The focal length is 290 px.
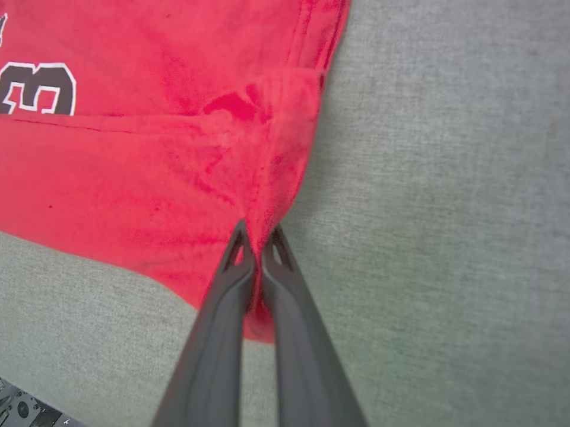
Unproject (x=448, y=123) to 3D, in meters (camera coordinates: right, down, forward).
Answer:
(0.065, -0.036, 0.121)

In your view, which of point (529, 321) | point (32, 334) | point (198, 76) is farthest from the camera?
point (32, 334)

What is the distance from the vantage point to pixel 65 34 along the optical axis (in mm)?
154

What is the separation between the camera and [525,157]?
11.6 centimetres

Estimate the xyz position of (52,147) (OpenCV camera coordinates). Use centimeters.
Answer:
(-12.9, -3.7, 14.5)

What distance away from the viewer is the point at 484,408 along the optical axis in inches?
4.60

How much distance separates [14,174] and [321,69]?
0.603ft

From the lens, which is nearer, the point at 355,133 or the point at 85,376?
the point at 355,133

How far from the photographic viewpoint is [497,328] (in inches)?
4.57

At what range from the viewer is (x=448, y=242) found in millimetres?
119

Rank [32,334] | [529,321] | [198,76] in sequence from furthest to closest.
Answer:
[32,334] > [198,76] > [529,321]

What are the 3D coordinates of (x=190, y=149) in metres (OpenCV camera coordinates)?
(-0.044, -0.030, 0.129)

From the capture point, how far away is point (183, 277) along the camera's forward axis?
0.136 meters

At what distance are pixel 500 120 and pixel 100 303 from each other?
206 millimetres

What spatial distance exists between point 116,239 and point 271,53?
4.78 inches

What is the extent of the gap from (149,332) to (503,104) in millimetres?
188

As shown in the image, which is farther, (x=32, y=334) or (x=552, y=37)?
(x=32, y=334)

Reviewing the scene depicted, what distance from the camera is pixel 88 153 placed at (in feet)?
0.460

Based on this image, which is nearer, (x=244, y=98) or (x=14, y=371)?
(x=244, y=98)

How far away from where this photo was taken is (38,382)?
6.41 inches

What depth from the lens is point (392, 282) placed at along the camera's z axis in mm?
122

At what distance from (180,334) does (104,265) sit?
0.185ft

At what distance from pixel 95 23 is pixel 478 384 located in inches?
10.04
